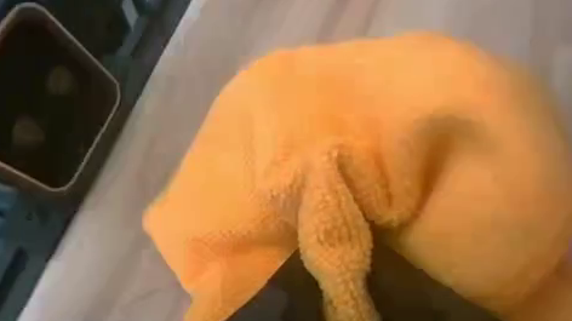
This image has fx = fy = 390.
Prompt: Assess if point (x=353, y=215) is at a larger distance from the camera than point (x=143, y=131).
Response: No.

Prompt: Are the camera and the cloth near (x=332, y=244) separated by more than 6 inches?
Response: No.

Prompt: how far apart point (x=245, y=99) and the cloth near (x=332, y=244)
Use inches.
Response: 1.8

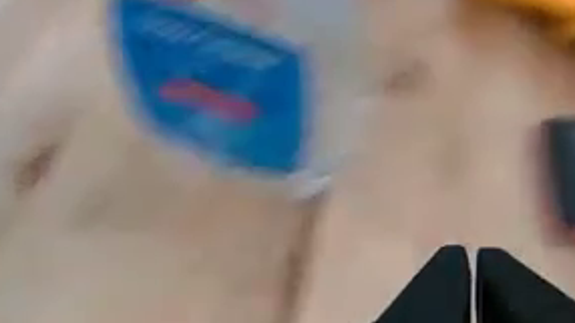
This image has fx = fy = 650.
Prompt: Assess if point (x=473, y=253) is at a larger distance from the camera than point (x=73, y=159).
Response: No.

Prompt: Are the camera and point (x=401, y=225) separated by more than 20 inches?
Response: No.

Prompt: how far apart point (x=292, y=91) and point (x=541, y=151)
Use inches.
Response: 5.6

